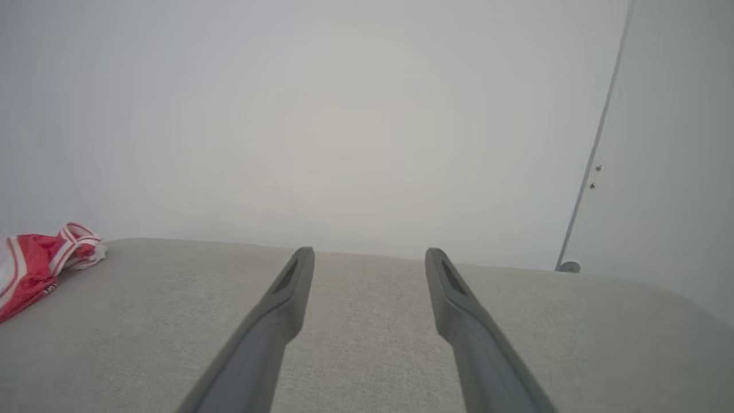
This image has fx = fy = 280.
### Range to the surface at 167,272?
Close to 0.440 m.

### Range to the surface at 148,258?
Close to 0.490 m.

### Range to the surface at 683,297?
Close to 0.389 m.

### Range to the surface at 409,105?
Close to 0.523 m.

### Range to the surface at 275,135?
Close to 0.595 m.

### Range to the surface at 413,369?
Close to 0.269 m.

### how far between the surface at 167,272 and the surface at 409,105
About 0.494 m, straight-line.

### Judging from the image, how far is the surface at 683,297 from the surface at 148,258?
The distance is about 0.849 m.

